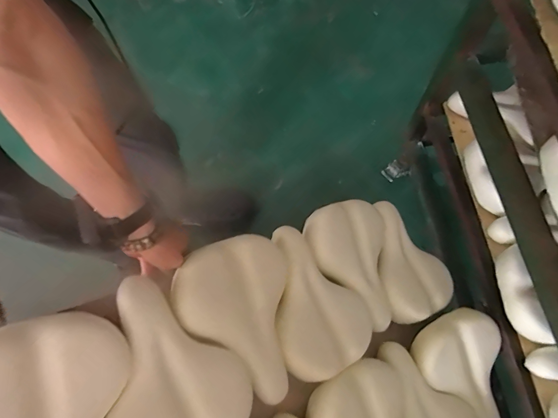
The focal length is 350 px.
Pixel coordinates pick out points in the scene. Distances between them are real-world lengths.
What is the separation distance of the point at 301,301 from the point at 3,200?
1.638 ft

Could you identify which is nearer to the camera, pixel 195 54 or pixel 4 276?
pixel 4 276

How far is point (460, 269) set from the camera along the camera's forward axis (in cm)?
94.3

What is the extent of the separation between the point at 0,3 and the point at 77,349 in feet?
1.133

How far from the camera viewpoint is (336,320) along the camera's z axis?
0.597m

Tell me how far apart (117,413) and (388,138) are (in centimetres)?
106.3

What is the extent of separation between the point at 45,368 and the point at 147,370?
0.364ft

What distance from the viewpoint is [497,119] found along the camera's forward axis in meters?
0.709

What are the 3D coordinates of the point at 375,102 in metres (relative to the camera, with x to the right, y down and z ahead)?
(0.356, -0.395, 1.310)

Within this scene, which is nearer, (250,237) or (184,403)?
(184,403)

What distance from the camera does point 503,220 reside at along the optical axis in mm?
746

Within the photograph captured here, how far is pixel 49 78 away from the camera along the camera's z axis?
29.4cm

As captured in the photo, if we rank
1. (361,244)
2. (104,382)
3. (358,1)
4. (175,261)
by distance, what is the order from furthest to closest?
(358,1) > (361,244) > (175,261) > (104,382)

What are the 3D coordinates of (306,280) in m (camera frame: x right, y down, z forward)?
(0.048, 0.125, 0.617)

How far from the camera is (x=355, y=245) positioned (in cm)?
69.1

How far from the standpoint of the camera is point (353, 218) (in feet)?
2.319

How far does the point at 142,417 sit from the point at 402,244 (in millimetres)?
584

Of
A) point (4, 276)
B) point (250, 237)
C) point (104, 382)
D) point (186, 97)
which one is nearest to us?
point (104, 382)

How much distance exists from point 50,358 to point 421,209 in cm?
96.8

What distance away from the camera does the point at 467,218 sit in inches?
32.45

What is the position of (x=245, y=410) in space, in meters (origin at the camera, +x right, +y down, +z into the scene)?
(-0.048, 0.290, 0.509)

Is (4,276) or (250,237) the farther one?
(4,276)

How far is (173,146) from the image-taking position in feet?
2.283
